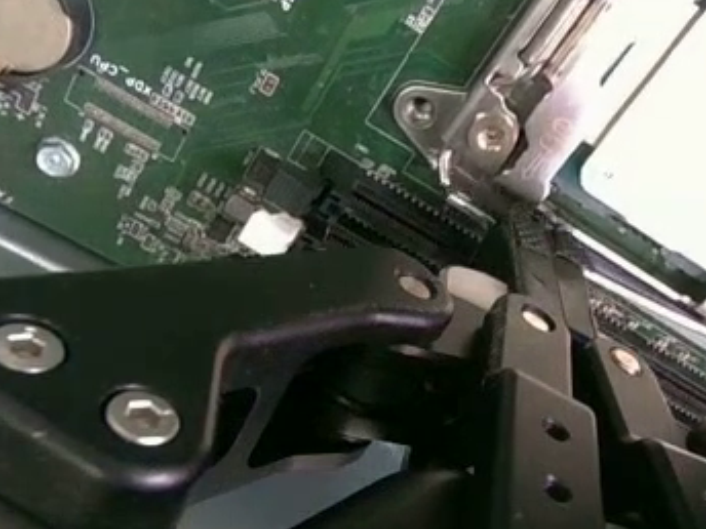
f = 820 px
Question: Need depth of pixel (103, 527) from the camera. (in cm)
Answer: about 7.0 cm

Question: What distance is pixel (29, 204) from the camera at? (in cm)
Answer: about 17.0 cm

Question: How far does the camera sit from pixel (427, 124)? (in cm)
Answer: about 14.9 cm

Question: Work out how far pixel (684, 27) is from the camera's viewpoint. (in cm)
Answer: about 12.8 cm

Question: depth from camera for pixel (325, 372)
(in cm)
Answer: about 10.8 cm

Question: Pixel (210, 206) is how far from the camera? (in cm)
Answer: about 16.5 cm

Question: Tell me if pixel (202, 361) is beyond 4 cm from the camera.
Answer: yes

